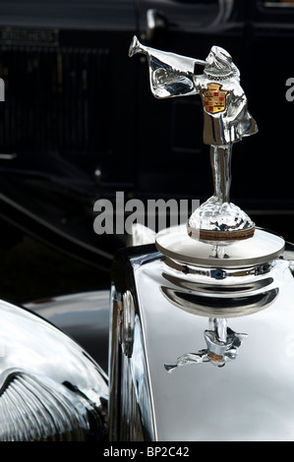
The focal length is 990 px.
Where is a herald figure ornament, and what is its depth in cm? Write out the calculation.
Pixel: (215, 129)
Endpoints: (192, 58), (235, 239)
Apparent size = √((235 − 192)² + (239 − 58)²) = 186 px
Real size ≈ 12.3 cm
Depth = focal length × real size ÷ apparent size = 990 × 12.3 ÷ 186 = 65.5 cm
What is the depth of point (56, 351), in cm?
79.7
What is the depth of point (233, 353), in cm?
60.8
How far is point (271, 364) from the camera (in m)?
0.602
